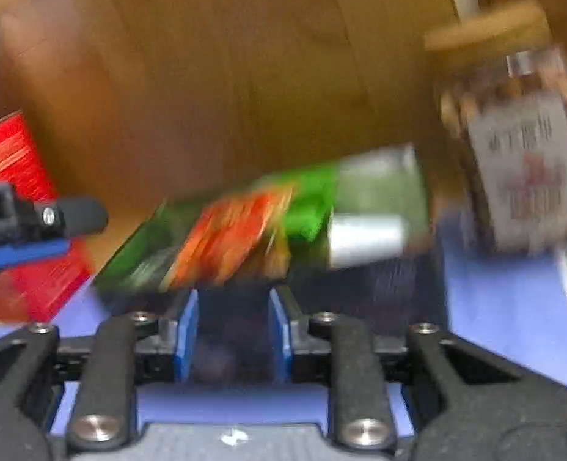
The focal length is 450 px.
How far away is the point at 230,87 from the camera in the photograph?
1.226 feet

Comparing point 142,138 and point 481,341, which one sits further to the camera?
point 142,138

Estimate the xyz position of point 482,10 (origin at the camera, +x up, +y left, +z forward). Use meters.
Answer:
(0.163, -0.158, 0.295)

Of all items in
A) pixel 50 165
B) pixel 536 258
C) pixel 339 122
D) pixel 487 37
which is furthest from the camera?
pixel 50 165

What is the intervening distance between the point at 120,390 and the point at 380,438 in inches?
1.57

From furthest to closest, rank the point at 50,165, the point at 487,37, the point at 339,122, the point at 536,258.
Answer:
the point at 50,165 > the point at 339,122 > the point at 536,258 > the point at 487,37

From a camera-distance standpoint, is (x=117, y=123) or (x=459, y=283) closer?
(x=459, y=283)

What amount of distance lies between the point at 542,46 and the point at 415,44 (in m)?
0.119

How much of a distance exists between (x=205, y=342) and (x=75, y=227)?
4.07 inches

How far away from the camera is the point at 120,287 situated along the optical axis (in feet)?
0.815

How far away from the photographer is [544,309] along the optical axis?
0.231 meters

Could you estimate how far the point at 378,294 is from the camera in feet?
0.720

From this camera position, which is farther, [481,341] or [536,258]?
[536,258]

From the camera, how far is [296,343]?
0.093 m

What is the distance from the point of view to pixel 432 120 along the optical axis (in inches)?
14.19

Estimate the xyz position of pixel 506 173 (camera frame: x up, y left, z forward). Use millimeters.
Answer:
(32, -141, 260)

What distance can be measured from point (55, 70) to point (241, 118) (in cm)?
19.5

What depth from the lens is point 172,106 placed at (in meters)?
0.391

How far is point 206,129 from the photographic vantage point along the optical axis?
1.313 ft

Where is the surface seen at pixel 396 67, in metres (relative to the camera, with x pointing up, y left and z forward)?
(0.129, -0.094, 0.343)

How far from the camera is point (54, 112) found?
0.414 meters

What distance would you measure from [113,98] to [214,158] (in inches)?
4.46
